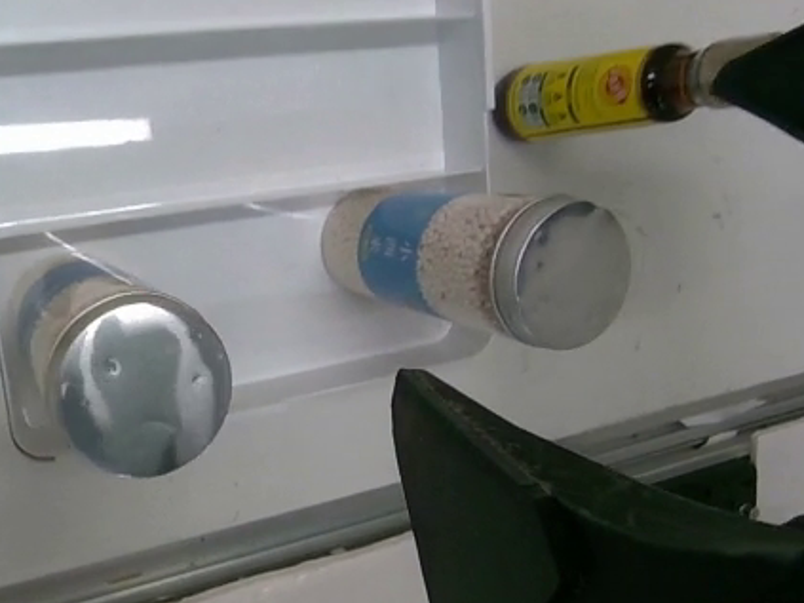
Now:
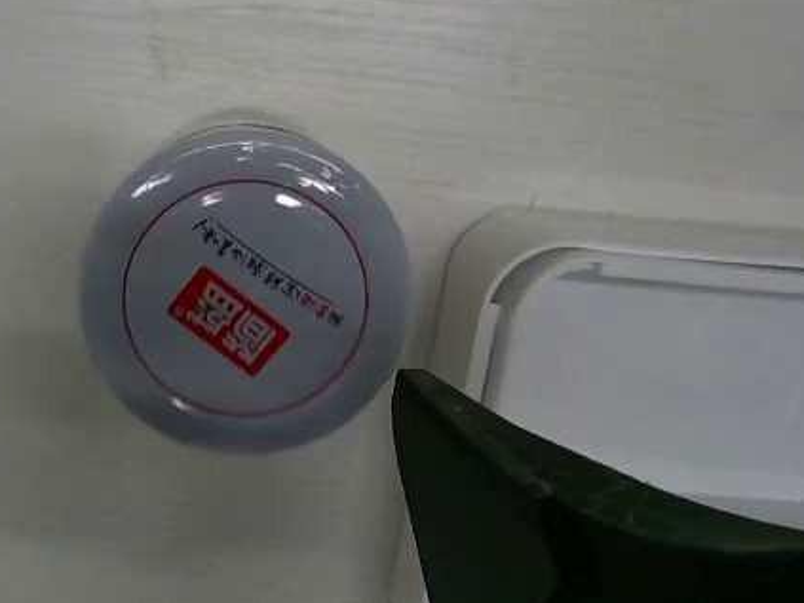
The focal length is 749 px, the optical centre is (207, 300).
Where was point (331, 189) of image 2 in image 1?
out of view
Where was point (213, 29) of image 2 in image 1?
out of view
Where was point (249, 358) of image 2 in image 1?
out of view
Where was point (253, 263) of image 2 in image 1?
out of view
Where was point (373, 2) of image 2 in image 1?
out of view
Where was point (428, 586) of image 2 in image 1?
on the gripper
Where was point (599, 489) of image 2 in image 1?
on the gripper
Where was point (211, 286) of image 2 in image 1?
out of view
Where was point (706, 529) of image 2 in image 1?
on the gripper
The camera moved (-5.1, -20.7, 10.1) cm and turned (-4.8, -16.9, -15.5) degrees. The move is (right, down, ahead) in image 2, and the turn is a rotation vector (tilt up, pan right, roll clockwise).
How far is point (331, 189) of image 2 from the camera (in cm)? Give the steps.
In image 1: out of view, so can't triangulate
Depth by eye ≈ 12.8 cm
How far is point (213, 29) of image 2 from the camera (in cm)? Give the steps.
In image 1: out of view, so can't triangulate
Depth by eye ≈ 21.2 cm
